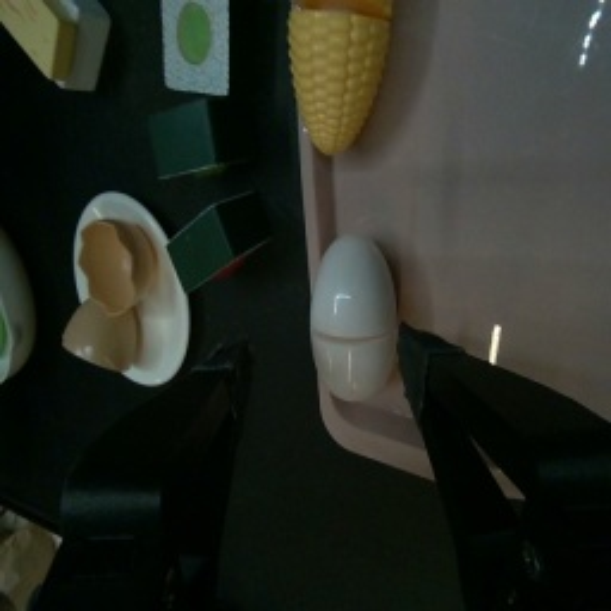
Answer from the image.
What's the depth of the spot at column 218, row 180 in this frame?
28.1 centimeters from the camera.

